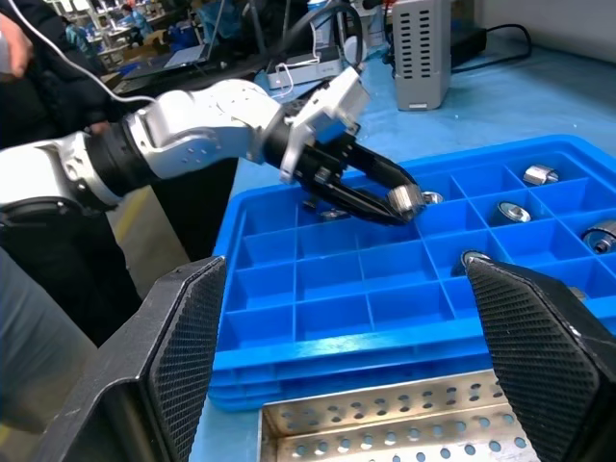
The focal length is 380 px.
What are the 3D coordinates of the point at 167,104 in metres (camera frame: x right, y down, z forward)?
(-0.106, -0.103, 0.296)

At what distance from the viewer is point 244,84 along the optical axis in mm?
313

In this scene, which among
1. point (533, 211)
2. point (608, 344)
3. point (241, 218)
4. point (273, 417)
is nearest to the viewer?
point (608, 344)

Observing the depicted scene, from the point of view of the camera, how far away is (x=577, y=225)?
297 mm

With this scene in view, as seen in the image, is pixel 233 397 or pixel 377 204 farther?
pixel 377 204

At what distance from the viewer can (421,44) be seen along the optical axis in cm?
58.4

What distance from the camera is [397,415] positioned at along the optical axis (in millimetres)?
229

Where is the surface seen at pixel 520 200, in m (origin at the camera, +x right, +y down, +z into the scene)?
(0.194, -0.030, 0.335)

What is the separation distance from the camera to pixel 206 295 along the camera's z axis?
8.7 cm

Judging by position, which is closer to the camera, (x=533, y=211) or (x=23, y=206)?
(x=23, y=206)

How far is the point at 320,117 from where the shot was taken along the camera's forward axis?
0.27 meters

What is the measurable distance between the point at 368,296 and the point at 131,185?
21.2cm

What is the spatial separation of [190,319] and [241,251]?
272 millimetres

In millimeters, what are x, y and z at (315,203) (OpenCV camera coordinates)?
(13, -31, 379)

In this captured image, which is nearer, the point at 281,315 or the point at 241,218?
the point at 281,315

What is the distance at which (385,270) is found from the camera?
31.3 centimetres

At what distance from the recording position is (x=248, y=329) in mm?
281

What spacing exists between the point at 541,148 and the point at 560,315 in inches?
14.02

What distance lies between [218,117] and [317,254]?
0.15m

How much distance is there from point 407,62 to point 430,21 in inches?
2.63

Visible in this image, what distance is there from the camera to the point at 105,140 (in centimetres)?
30.5

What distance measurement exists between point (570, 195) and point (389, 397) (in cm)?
24.9

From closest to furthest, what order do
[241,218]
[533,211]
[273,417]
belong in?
[273,417] → [533,211] → [241,218]
